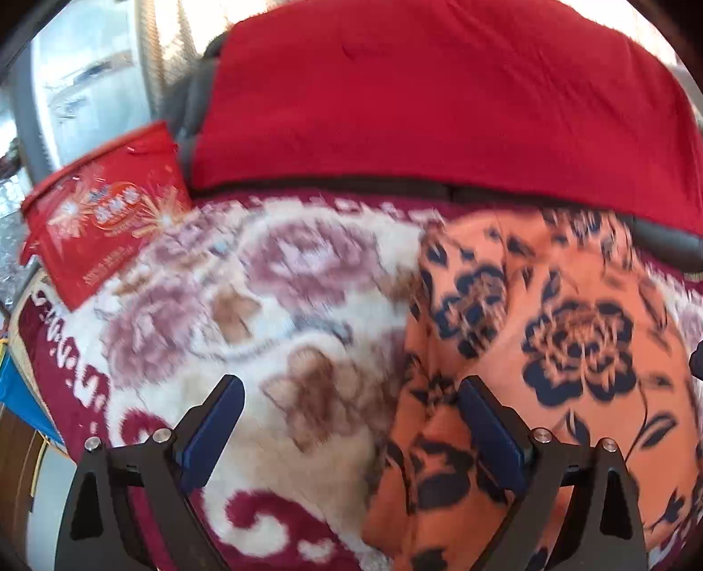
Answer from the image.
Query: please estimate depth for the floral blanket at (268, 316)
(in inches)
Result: 8.3 inches
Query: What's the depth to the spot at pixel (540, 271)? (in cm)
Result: 14.0 centimetres
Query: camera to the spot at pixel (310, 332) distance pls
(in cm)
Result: 20.4 centimetres
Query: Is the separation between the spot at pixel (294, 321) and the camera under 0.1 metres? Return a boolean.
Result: false
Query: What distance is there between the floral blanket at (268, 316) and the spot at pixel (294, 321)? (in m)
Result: 0.022 metres
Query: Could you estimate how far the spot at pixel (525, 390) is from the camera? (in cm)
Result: 10.4 centimetres
